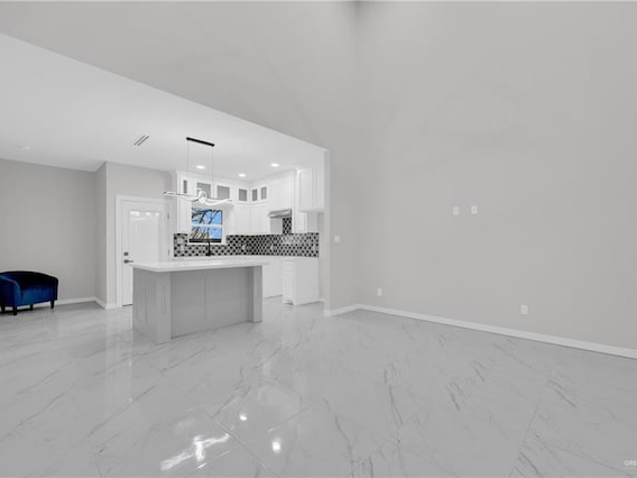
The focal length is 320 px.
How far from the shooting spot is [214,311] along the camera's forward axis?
165 inches

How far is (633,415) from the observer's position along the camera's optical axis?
6.63ft

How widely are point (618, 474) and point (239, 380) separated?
2347mm

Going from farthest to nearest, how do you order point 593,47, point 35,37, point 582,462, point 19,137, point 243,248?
point 243,248
point 19,137
point 593,47
point 35,37
point 582,462

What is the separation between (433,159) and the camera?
14.8 ft

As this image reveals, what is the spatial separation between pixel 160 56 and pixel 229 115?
82 centimetres

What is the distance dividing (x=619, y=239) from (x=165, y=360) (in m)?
4.64

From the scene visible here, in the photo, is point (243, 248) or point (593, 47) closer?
point (593, 47)

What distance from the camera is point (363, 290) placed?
213 inches

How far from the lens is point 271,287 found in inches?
259

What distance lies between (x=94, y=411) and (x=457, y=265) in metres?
4.03

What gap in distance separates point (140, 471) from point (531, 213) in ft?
13.8

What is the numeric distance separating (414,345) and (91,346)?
3476mm

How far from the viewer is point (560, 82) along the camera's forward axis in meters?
3.46

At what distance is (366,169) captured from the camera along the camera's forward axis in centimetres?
533

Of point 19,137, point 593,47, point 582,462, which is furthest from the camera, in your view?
point 19,137

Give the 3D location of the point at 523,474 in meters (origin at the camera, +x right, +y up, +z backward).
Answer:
(0.99, -1.13, -1.51)

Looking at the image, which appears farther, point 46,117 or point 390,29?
point 390,29

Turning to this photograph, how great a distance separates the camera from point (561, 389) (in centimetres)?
238

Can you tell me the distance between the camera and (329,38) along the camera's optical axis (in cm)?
477

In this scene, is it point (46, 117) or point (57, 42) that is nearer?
point (57, 42)

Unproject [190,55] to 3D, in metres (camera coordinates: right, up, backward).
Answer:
(-1.28, 1.83, -3.26)

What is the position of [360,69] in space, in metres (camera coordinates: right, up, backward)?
(0.71, 2.83, -5.33)
